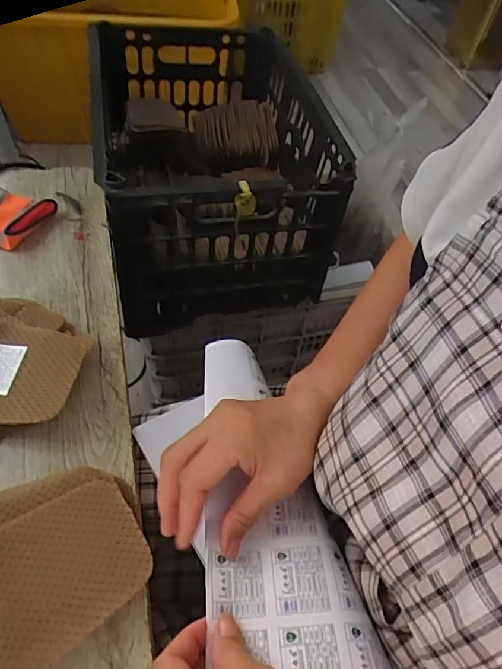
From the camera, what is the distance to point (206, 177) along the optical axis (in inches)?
33.38

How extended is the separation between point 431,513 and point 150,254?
1.629 feet

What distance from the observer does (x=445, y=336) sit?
0.228 m

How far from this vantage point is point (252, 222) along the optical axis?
0.597m

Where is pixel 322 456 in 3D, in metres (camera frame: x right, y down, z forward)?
(0.045, 0.076, 0.291)

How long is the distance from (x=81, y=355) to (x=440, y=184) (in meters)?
0.305

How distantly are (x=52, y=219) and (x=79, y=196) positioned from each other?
0.055 m

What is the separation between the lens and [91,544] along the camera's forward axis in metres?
0.314

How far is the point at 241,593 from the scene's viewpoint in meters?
0.289

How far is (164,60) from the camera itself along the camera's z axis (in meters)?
0.878

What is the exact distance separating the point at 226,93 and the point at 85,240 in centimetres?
59.9

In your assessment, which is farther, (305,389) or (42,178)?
(42,178)

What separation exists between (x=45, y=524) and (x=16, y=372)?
13.2 centimetres

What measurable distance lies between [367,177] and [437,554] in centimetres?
81.8

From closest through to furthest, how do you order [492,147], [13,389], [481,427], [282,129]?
[481,427] < [492,147] < [13,389] < [282,129]

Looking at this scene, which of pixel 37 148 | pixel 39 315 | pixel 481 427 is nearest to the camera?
pixel 481 427

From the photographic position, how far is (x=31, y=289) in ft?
1.570

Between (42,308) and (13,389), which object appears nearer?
(13,389)

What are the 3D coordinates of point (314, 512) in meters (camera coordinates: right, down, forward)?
(0.045, 0.126, 0.328)

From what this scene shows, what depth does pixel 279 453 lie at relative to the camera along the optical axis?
0.295m

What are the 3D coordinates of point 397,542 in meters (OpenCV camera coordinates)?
(0.071, 0.100, 0.224)

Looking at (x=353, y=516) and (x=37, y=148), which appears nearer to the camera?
(x=353, y=516)

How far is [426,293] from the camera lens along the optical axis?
0.256 meters
